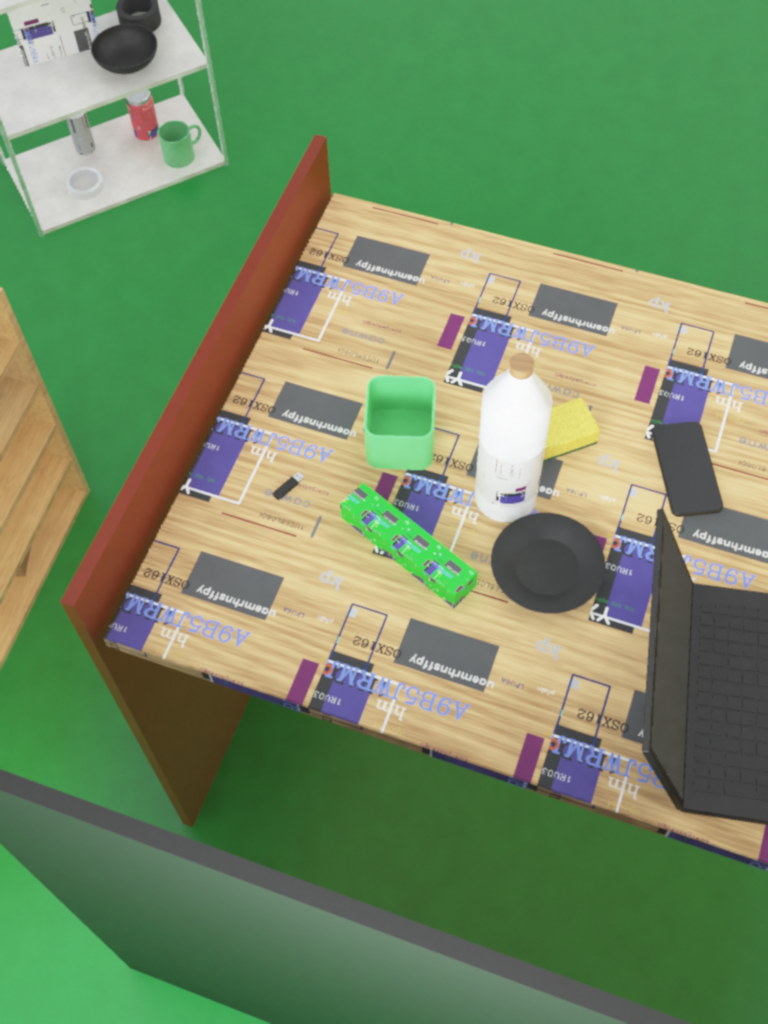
Input: Check: the bottle at (512,441) nearer than 12 ft to camera? Answer in JSON.
Output: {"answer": true}
Input: Does the USB stick at (288,486) fall at a range of less than 3 ft from the camera? Answer in JSON.
Output: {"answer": false}
Input: Depth of the box at (409,545) from the viewer? In feet, please. Answer in JSON.
Output: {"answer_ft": 6}
Input: How far is it from the box at (409,545) over to the sponge at (570,429)? In feet, please. Answer in JSON.
Output: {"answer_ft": 1}
